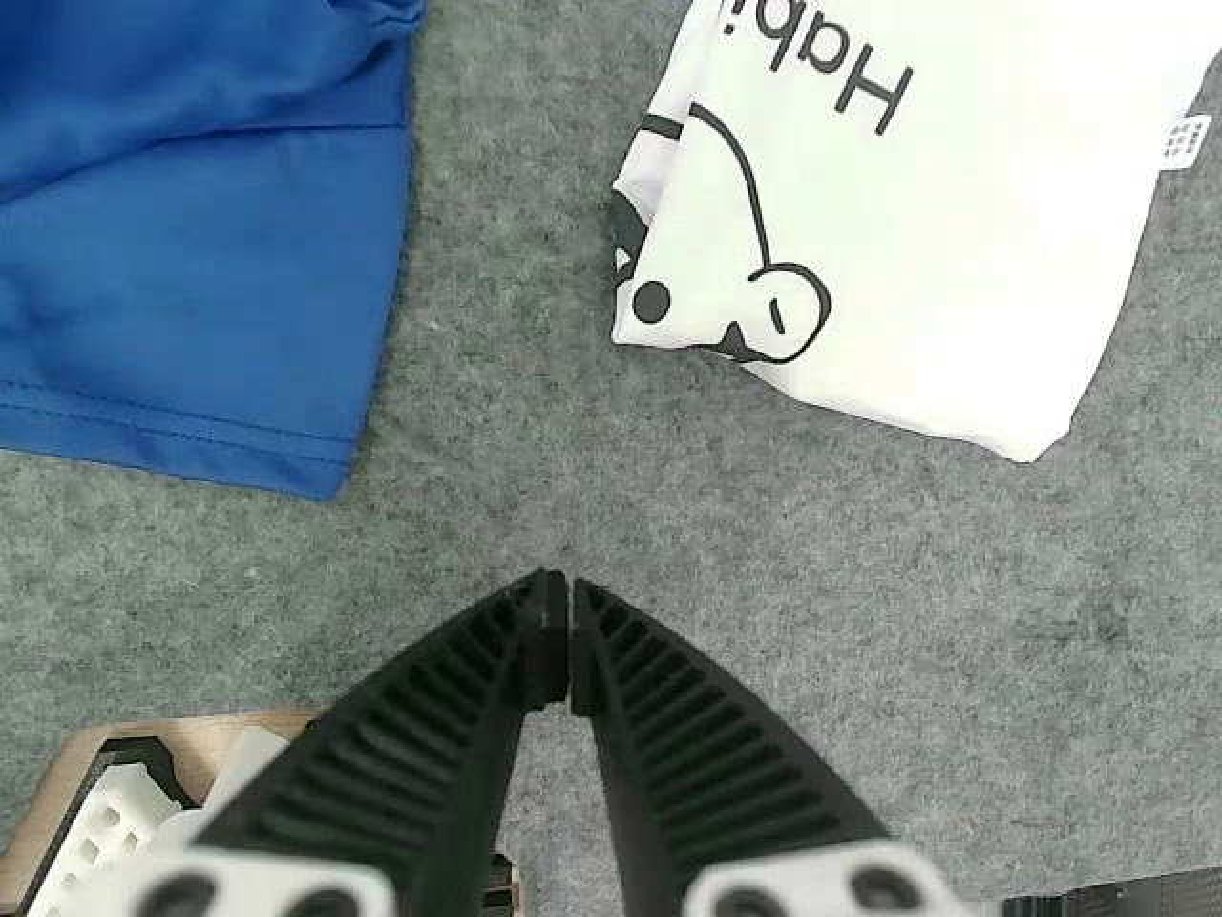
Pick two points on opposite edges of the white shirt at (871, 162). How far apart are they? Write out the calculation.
Physical span ~ 14.1 cm
Opposite edges: (652, 102), (1140, 237)
Span in pixels = sqrt((1140 - 652)**2 + (237 - 102)**2) = 506 px
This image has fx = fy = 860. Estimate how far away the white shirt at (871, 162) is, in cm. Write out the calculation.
Distance = focal length * physical span / span in pixels = 860 * 14.1 / 506 = 24.0 cm
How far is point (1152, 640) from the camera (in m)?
0.31
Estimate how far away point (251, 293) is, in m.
0.22
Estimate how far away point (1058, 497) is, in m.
0.29
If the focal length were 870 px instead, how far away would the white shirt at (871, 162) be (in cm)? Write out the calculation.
Distance = focal length * physical span / span in pixels = 870 * 14.1 / 506 = 24.2 cm
